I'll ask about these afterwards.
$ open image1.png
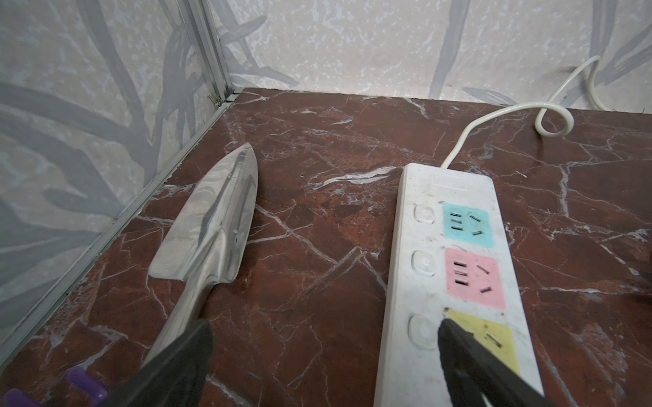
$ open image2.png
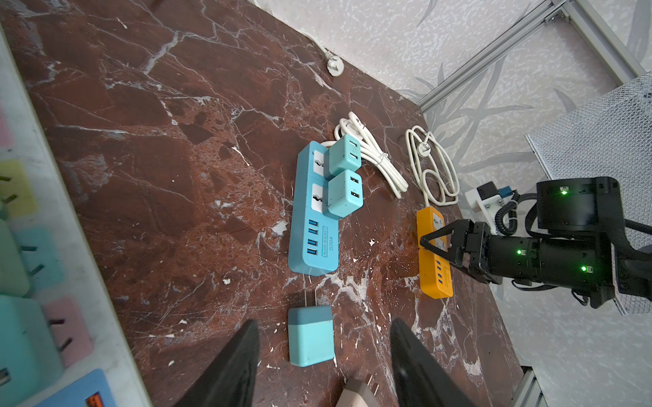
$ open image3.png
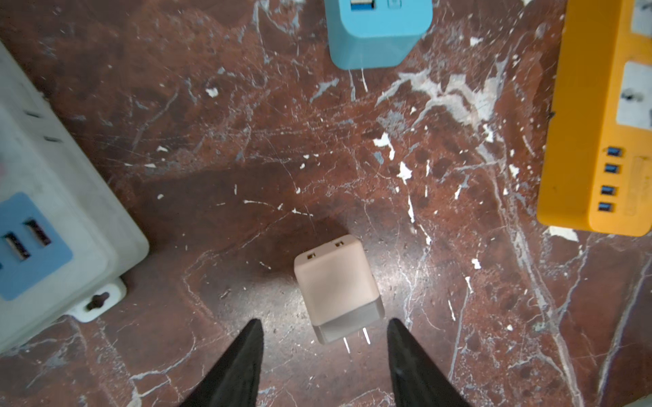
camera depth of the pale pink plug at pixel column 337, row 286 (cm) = 12.6
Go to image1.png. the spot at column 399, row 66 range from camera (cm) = 38.2
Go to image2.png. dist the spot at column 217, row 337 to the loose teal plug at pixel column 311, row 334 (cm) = 8.2
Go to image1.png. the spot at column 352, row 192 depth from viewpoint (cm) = 24.5
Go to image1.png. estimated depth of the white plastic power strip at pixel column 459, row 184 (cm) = 20.8
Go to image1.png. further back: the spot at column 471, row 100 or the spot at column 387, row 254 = spot at column 471, row 100
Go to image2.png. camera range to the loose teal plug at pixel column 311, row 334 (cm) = 21.8
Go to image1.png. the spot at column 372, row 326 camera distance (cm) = 16.3
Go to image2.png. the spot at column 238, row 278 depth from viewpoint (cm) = 22.0
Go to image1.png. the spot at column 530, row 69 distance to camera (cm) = 35.3
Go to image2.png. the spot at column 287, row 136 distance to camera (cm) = 32.6
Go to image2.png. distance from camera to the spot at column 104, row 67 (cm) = 21.3
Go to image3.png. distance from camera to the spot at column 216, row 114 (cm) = 13.5
